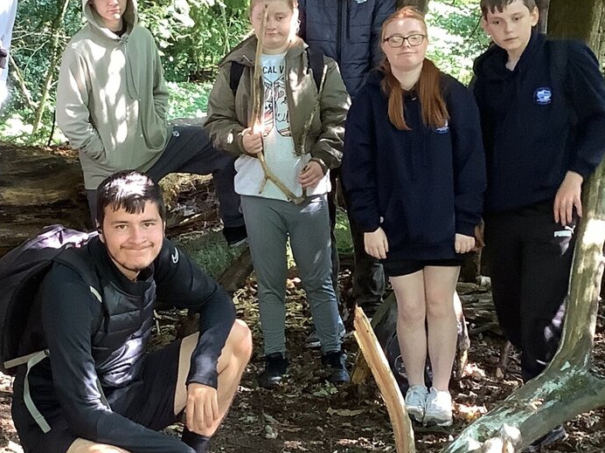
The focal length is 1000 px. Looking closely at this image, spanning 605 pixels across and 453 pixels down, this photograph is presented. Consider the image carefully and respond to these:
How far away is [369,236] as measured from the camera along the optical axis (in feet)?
14.1

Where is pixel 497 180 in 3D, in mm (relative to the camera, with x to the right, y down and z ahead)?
(817, -195, 4295)

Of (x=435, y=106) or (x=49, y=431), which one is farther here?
(x=435, y=106)

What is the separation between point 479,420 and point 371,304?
1630 mm

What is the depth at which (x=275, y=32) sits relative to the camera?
4.63 meters

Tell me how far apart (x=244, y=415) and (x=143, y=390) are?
1140 mm

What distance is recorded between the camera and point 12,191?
18.2ft

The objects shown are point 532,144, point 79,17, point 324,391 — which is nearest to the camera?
point 532,144

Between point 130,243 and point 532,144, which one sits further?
point 532,144

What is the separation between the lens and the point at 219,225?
651 cm

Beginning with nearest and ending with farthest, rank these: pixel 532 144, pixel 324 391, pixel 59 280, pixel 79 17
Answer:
pixel 59 280, pixel 532 144, pixel 324 391, pixel 79 17

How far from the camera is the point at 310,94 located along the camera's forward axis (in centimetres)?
472

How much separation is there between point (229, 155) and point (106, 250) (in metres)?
1.80

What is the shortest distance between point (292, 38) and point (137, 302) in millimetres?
1790

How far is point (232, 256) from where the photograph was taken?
21.7 ft

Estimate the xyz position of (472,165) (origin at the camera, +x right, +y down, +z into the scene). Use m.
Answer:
(0.71, -0.25, 4.25)

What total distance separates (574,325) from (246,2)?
197 inches

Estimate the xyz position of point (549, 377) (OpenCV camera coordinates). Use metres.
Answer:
(0.99, 0.61, 4.10)

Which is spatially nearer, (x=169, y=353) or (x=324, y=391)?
(x=169, y=353)

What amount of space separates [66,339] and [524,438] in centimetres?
180

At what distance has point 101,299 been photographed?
3363 millimetres

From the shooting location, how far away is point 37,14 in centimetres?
811

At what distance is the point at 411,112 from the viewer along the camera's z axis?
4.26 meters
